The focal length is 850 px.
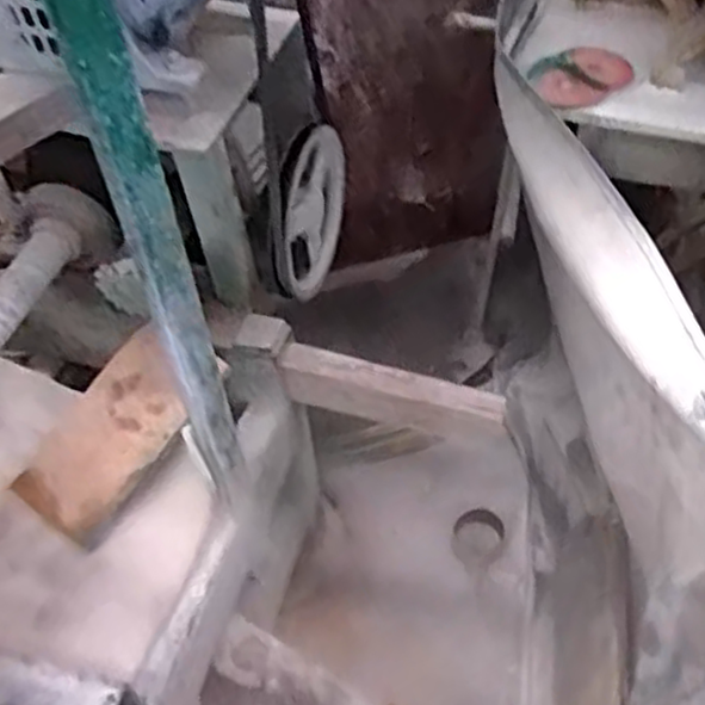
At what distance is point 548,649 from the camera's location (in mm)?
1246

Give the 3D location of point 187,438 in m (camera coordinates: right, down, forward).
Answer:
(-0.177, 0.095, 0.972)

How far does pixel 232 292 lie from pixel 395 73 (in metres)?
0.600

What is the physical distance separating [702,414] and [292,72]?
0.622 meters

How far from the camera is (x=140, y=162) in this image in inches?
24.61

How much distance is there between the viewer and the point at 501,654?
1266 mm

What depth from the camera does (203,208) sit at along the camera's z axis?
2.990 feet

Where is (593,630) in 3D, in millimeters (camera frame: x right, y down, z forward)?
(341, 392, 1168)

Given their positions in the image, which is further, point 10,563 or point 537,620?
point 537,620

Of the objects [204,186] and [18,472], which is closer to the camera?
[204,186]

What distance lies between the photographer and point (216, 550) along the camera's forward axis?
3.173 ft

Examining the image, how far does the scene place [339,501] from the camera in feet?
4.933

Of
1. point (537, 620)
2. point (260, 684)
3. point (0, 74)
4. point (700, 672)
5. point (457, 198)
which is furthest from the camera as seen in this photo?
point (457, 198)

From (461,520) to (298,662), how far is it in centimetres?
49.7

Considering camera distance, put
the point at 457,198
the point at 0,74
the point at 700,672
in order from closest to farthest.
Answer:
the point at 700,672 → the point at 0,74 → the point at 457,198

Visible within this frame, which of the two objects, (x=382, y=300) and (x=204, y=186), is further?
(x=382, y=300)

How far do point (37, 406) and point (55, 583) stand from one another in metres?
0.213

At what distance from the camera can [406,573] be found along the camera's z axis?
1395 mm

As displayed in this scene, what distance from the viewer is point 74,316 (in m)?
1.099

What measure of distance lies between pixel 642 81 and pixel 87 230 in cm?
63.8

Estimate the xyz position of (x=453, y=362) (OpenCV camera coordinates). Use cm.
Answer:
(20.1, 1.9, 164.1)

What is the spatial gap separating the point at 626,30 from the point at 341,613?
0.962 meters

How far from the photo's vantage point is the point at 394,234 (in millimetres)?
1749
